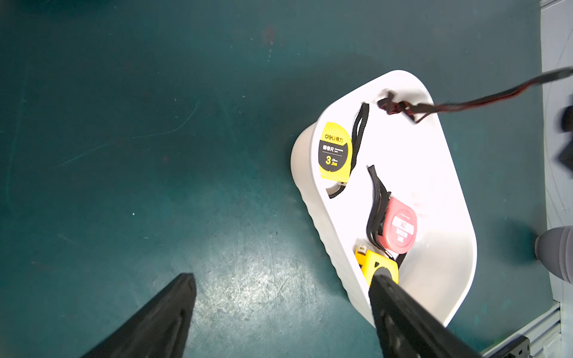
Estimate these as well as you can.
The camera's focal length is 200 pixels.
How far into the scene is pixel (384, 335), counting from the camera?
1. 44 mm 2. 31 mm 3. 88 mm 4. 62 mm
3
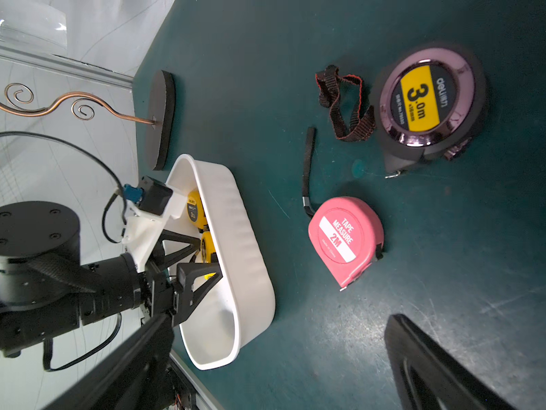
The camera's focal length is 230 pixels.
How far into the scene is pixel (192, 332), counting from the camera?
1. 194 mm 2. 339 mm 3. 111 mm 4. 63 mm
2
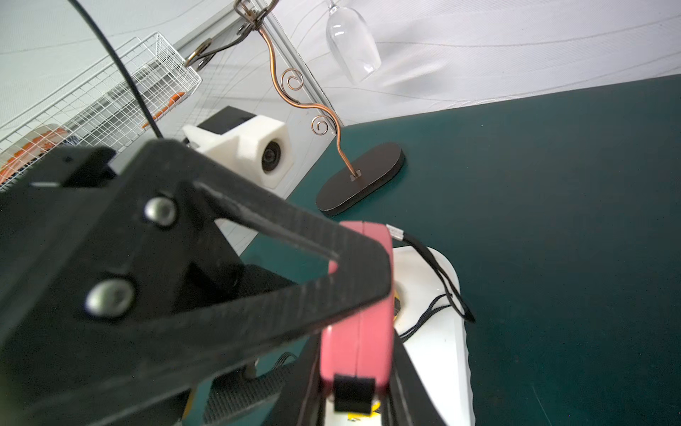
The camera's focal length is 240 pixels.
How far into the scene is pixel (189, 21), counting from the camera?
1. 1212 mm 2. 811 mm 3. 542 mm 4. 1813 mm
3
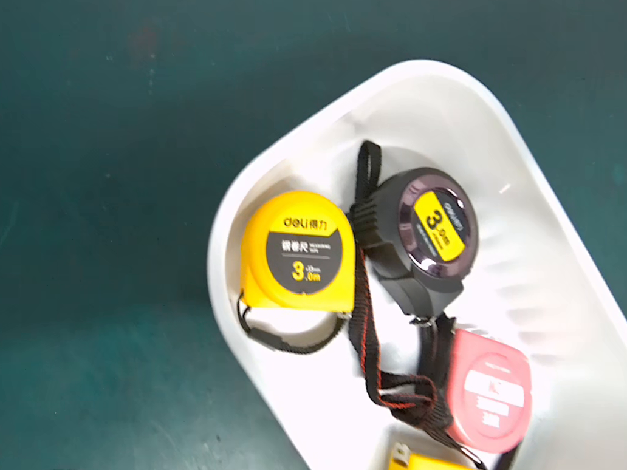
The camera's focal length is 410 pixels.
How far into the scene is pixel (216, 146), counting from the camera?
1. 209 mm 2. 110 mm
1
